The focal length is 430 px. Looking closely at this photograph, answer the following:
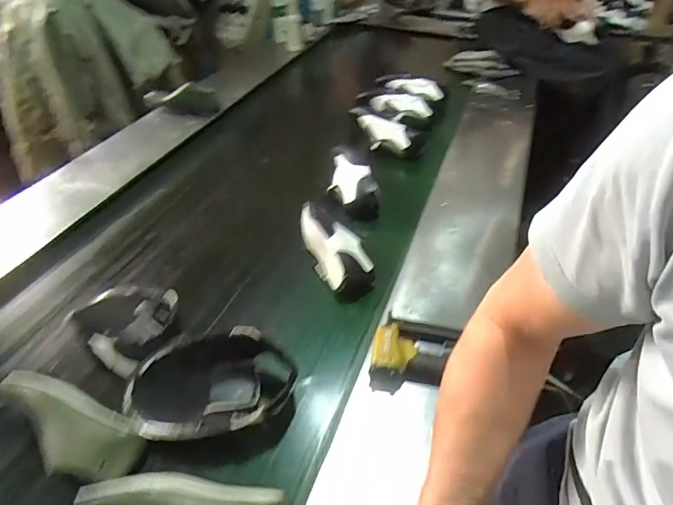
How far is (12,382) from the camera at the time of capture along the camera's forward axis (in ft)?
2.229

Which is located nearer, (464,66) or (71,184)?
(71,184)

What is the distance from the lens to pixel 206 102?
1.563 m

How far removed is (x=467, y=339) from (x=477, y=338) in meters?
0.012

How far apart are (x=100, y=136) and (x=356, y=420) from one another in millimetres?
1849

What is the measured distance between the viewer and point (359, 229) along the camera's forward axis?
3.667ft

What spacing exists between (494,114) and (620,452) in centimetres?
161.2

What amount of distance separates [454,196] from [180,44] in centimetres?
164.9

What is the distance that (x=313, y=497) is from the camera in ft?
2.002

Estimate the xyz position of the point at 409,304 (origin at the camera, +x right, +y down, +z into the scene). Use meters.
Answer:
(0.145, 0.104, 0.858)

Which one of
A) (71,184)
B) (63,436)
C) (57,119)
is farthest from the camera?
(57,119)

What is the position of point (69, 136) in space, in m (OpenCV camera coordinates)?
(-1.220, -0.530, 1.970)

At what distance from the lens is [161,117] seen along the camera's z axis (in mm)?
1511

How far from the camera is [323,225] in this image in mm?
926

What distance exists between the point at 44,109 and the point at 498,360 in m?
2.210

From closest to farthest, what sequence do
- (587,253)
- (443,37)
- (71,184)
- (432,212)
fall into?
1. (587,253)
2. (432,212)
3. (71,184)
4. (443,37)

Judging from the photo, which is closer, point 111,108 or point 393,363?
point 393,363

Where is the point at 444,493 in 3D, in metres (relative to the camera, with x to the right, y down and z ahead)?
(0.096, 0.215, 0.385)

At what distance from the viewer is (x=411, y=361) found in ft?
2.380

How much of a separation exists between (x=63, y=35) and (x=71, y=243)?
1124mm

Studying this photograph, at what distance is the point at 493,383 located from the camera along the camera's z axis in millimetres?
384

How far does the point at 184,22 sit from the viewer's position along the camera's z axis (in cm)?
196.0

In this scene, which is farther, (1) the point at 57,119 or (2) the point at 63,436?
(1) the point at 57,119
